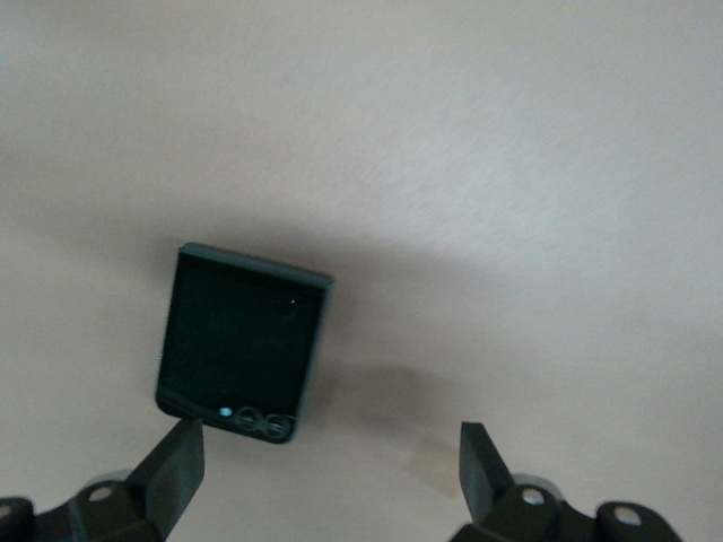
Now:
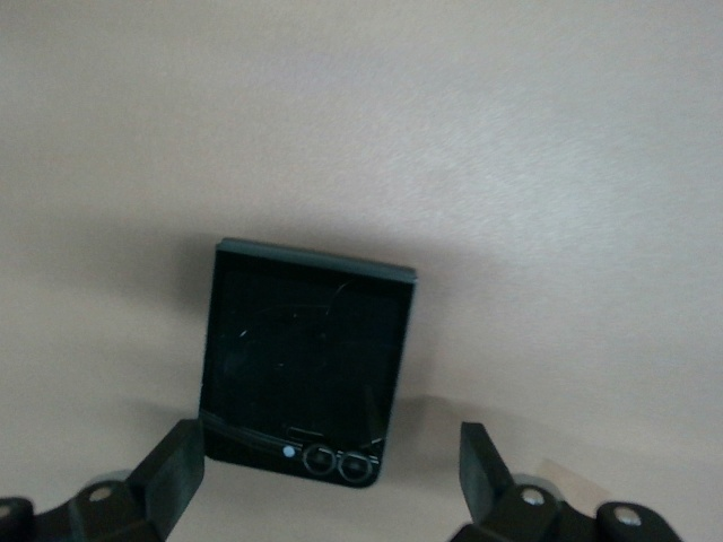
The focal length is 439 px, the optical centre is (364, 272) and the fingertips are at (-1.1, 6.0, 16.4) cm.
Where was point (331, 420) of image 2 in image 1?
[258, 390]
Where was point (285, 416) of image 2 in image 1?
[223, 384]
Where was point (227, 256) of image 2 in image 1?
[187, 258]
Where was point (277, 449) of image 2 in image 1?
[215, 409]
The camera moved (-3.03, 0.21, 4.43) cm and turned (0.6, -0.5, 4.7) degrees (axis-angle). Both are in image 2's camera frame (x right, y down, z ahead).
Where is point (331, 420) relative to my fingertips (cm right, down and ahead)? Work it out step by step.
In image 1: (258, 390)
Lens distortion: small
Corrected for the turn = (258, 390) rotated by (-0.6, 0.5, -4.7) degrees = (272, 403)
Parallax in x = 272 - 331 = -59 px
Pixels from centre = 272 - 364 = -92 px
Depth = (focal length * move right - pixels from centre * move ahead) / parallax = (439 * (-3.03) - (-92) * 4.43) / (-59) = (-1330.17 - (-407.56)) / (-59) = -922.61 / (-59) = 15.6 cm
Right of the camera = (x - centre x) * depth / focal length = (331 - 364) * 15.6 / 439 = -1.2 cm
Down from the camera = (y - centre y) * depth / focal length = (420 - 272) * 15.6 / 439 = 5.3 cm
Offset = (right, down, depth) - fingertips = (-1.2, 5.3, 15.6) - (-1.1, 6.0, 16.4) = (-0.1, -0.7, -0.8) cm
Would closing now pinch that exact spot? yes
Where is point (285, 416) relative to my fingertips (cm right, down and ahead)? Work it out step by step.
In image 1: (223, 384)
Lens distortion: small
Corrected for the turn = (223, 384) rotated by (-0.6, 0.5, -4.7) degrees = (237, 400)
Parallax in x = 237 - 285 = -48 px
Pixels from centre = 237 - 364 = -127 px
Depth = (focal length * move right - pixels from centre * move ahead) / parallax = (439 * (-3.03) - (-127) * 4.43) / (-48) = (-1330.17 - (-562.61)) / (-48) = -767.56 / (-48) = 16.0 cm
Right of the camera = (x - centre x) * depth / focal length = (285 - 364) * 16.0 / 439 = -2.9 cm
Down from the camera = (y - centre y) * depth / focal length = (416 - 272) * 16.0 / 439 = 5.2 cm
Offset = (right, down, depth) - fingertips = (-2.9, 5.2, 16.0) - (-1.1, 6.0, 16.4) = (-1.8, -0.8, -0.4) cm
Would closing now pinch that exact spot? yes
